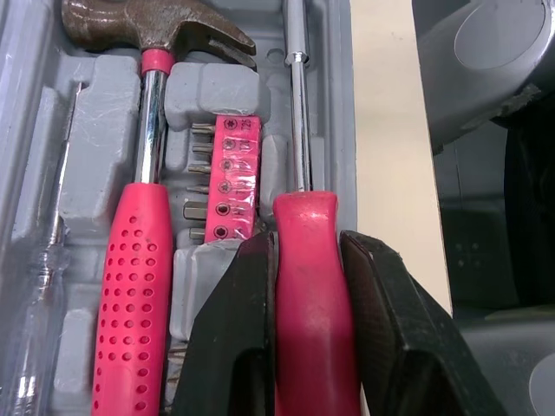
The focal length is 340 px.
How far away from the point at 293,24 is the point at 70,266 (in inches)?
4.60

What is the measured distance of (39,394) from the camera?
10.3 cm

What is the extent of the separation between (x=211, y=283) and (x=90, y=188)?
0.05 meters

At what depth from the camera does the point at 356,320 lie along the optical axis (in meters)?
0.08

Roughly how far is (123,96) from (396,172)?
11.0 centimetres

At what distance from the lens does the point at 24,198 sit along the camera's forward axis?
10.9 cm

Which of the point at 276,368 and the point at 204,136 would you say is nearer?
the point at 276,368

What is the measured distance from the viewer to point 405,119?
14.9 cm

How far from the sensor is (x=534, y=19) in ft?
0.71

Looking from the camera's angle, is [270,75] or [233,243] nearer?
[233,243]

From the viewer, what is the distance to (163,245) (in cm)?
11.1

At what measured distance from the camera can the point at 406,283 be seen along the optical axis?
0.223 ft

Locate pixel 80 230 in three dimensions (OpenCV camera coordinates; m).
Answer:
(-0.066, 0.007, 0.113)

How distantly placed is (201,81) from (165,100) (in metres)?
0.01

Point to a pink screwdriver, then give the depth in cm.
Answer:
(303, 287), 8.0 cm

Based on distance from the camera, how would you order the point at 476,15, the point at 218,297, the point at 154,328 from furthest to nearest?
the point at 476,15
the point at 154,328
the point at 218,297

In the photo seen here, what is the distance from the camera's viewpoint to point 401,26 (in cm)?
16.0

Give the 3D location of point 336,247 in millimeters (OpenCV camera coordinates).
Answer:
(15, 10, 90)
